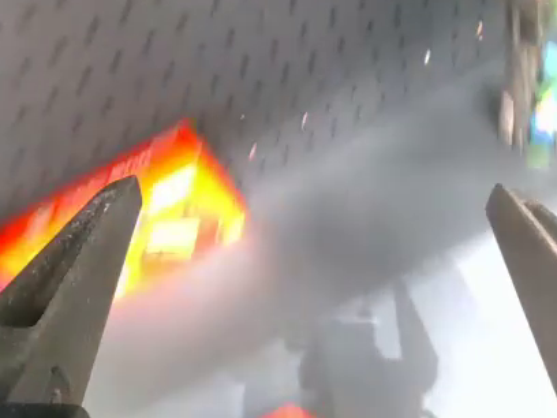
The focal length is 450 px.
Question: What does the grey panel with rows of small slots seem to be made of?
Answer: It seems to be made of painted metal.

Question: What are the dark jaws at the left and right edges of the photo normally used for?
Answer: They are normally used to grip and pick up objects.

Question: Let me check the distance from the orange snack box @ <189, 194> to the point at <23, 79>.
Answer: My estimate is 5.1 inches.

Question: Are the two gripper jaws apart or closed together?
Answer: Open, spread apart

